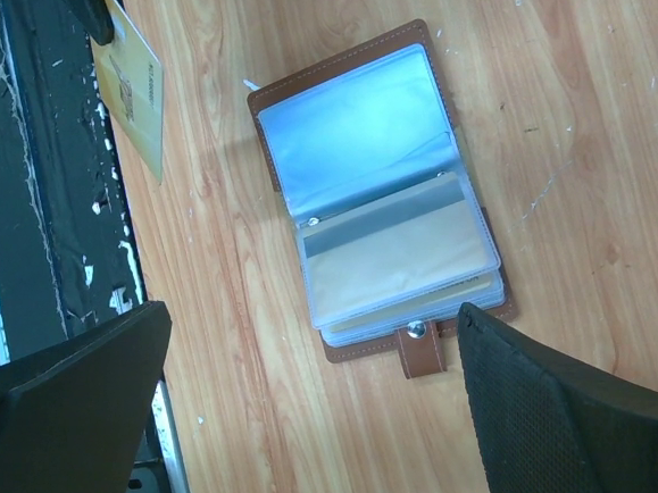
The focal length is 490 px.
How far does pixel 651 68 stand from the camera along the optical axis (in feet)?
0.746

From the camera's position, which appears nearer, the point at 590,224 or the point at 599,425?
the point at 599,425

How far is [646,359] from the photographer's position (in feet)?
0.747

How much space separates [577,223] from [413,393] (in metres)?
0.120

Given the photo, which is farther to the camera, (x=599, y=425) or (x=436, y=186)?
(x=436, y=186)

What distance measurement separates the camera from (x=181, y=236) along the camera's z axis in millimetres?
302

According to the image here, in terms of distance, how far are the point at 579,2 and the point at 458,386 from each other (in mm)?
199

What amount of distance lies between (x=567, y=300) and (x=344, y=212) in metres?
0.119

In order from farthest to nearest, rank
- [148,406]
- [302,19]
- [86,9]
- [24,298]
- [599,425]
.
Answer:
[24,298] → [302,19] → [86,9] → [148,406] → [599,425]

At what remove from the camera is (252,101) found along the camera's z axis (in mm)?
275

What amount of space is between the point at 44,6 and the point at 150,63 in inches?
9.12

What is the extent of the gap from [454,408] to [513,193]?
0.375 feet

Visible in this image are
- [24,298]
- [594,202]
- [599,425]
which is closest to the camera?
[599,425]

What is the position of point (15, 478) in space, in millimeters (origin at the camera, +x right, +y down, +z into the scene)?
(-51, 38, 78)

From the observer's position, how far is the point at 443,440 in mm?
255

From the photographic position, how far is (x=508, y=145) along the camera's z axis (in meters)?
0.246

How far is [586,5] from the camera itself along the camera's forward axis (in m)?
0.235

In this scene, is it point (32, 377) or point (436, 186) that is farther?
point (436, 186)

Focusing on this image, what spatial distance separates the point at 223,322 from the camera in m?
0.293

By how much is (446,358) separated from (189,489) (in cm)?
18.0

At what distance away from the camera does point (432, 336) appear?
0.244 m

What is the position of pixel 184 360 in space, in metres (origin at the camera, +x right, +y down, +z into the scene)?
(-0.089, 0.071, 0.301)

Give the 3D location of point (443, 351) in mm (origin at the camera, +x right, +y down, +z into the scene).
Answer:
(60, 55, 255)
